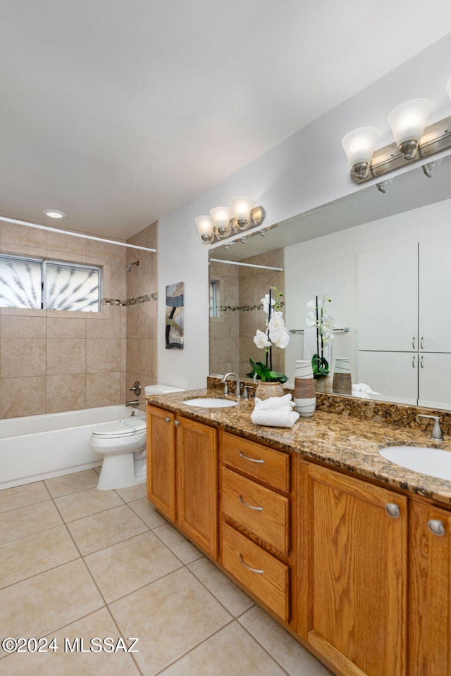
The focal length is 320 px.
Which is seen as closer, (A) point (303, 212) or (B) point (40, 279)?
(A) point (303, 212)

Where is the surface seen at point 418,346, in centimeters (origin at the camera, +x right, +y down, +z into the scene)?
(85, 4, 141)

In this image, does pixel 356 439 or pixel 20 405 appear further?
pixel 20 405

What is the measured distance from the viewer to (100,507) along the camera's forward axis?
7.67ft

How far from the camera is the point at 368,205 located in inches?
61.6

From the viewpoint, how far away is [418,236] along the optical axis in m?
1.39

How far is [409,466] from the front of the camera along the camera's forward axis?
117cm

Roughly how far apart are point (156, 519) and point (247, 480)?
1.14m

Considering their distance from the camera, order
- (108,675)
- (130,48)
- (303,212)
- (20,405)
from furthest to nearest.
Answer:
(20,405) > (303,212) > (130,48) > (108,675)

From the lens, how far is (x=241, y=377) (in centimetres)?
233

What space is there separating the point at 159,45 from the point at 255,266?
1.23 m

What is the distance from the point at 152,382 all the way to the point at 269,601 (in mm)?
2364

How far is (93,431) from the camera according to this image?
2.75 meters

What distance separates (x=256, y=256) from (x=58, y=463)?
249 centimetres

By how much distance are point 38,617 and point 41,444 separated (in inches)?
63.1

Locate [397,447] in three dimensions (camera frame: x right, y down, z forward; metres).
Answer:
(0.64, 0.41, 1.21)

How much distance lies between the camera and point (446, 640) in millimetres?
802

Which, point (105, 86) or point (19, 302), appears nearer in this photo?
point (105, 86)

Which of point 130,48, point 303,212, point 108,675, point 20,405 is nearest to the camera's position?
point 108,675

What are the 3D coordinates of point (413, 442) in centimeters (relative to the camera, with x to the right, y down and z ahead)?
(70, 39, 120)

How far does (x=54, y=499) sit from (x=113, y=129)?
2.60 m

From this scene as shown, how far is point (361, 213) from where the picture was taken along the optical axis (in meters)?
1.59

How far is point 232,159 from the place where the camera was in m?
2.19
